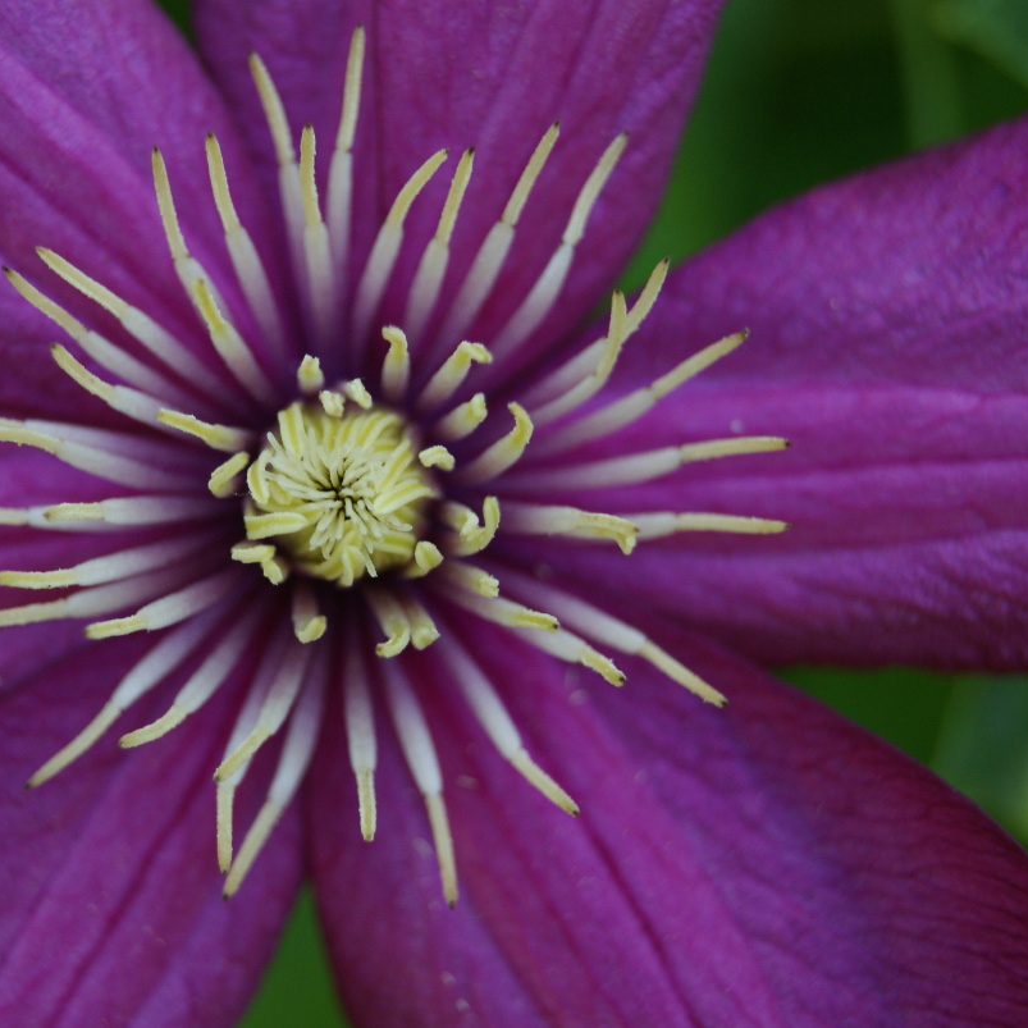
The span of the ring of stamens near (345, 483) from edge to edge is 33 millimetres.
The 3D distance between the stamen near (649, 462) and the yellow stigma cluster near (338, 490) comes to 13 millimetres.
